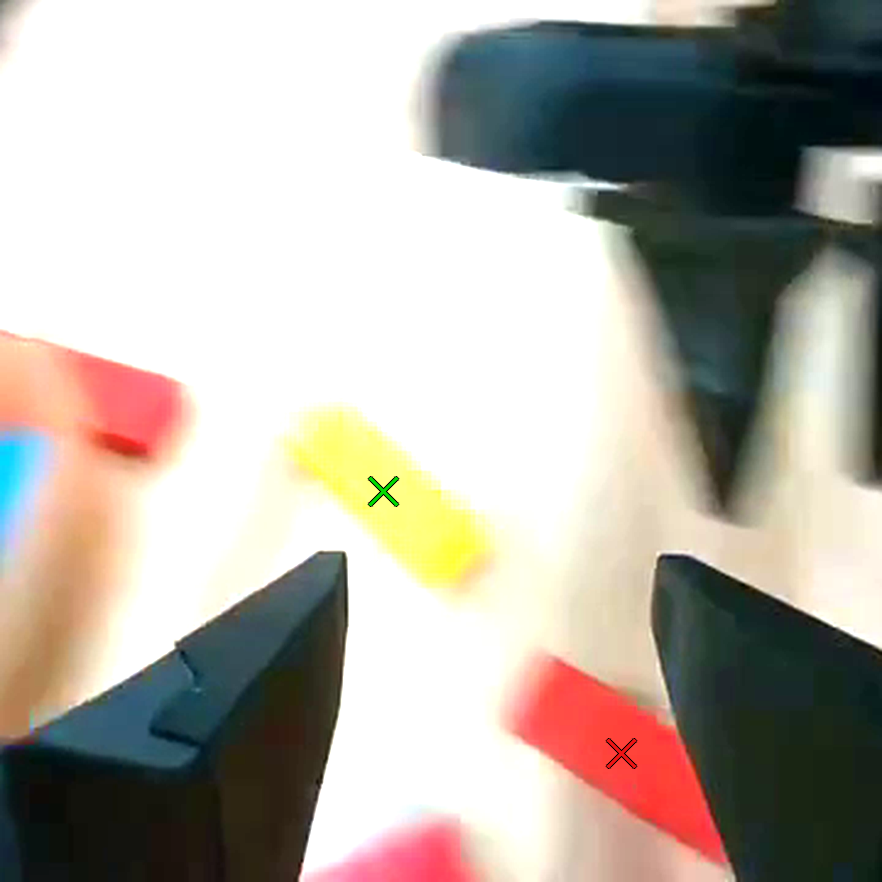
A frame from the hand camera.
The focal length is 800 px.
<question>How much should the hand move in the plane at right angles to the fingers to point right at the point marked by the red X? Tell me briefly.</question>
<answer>Approximately 0.046 meters to the right and 0.109 meters down.</answer>
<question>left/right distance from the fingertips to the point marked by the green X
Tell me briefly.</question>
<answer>That's 0.026 meters to the left.</answer>
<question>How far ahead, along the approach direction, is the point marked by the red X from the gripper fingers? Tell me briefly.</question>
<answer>That'd be 0.092 meters.</answer>
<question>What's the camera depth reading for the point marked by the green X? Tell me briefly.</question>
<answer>0.268 meters.</answer>
